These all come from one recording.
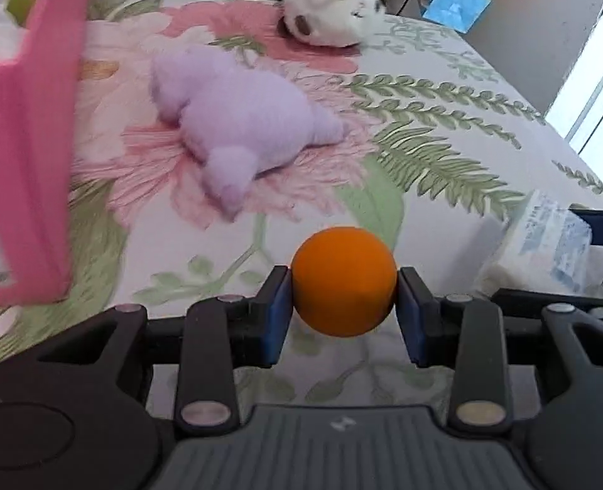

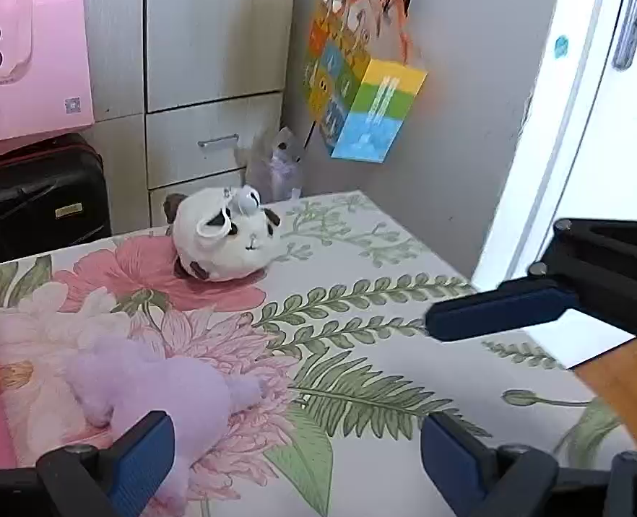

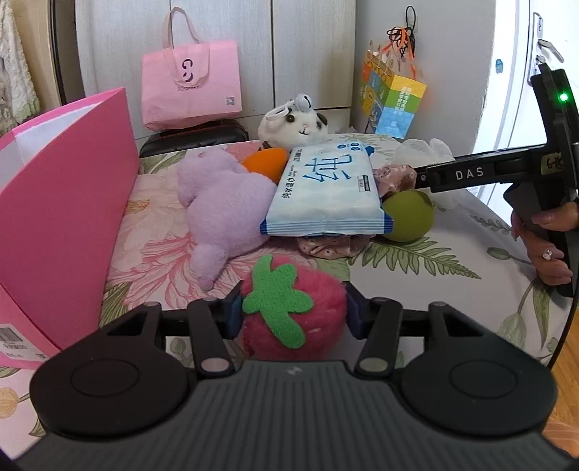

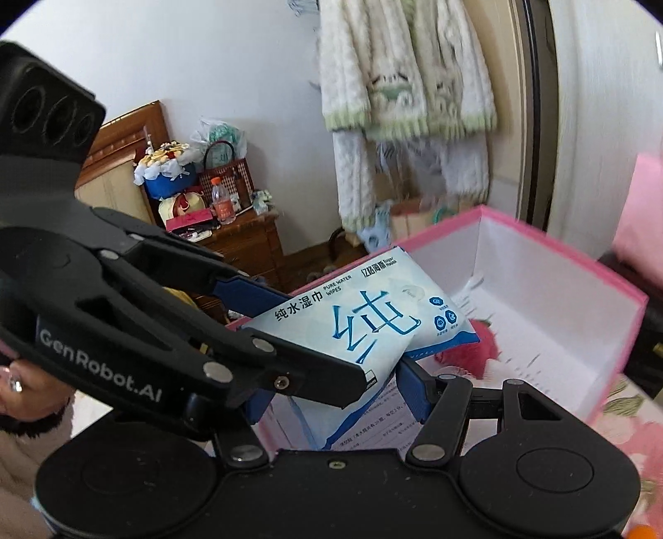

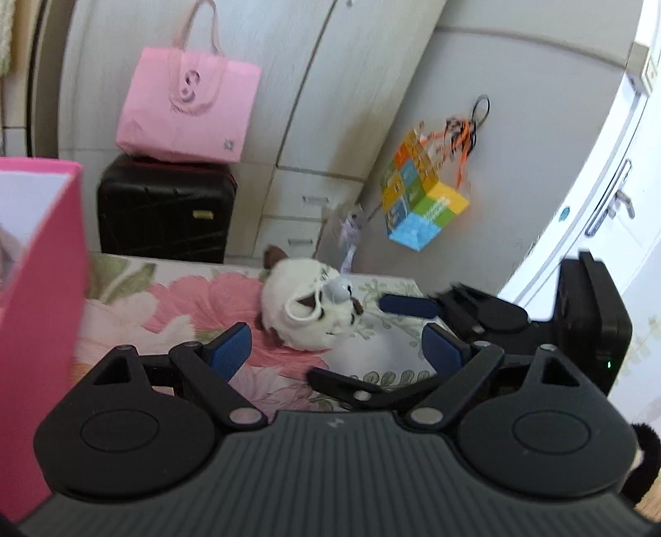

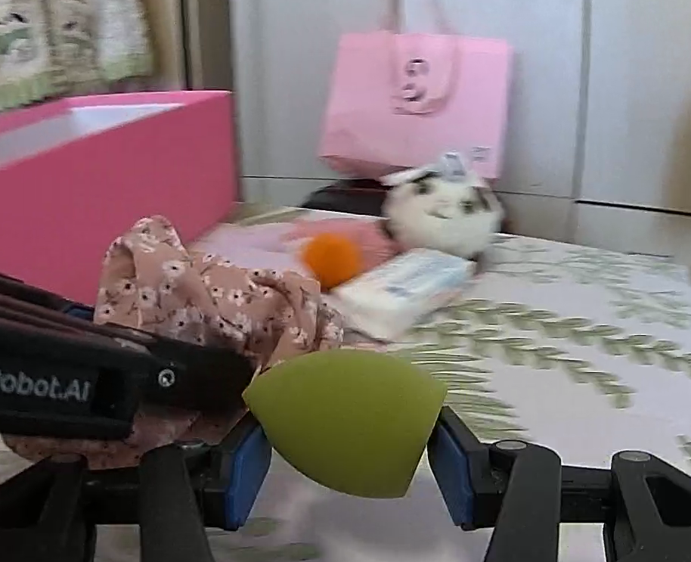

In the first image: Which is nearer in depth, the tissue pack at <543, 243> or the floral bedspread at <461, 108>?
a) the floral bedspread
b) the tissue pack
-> b
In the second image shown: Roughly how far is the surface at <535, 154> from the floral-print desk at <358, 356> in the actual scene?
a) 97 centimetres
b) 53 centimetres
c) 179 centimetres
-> b
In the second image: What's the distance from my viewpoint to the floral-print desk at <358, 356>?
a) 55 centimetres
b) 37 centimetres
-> b
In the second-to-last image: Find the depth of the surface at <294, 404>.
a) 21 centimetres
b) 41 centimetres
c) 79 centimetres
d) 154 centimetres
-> a
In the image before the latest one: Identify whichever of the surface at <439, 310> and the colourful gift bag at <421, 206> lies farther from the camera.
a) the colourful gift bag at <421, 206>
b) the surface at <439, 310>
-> a
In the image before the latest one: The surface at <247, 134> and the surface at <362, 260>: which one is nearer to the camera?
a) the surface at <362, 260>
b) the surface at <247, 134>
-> b
